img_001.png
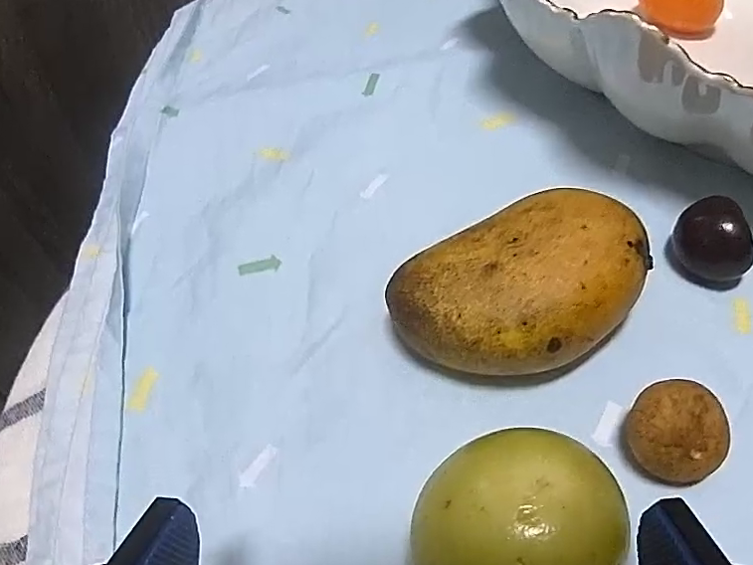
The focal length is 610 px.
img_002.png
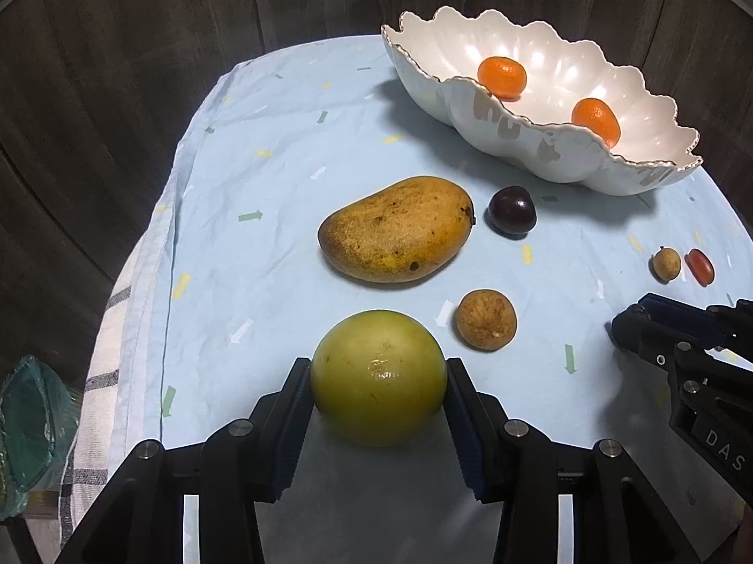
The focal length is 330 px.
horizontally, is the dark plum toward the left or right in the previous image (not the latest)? Right.
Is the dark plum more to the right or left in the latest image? Right.
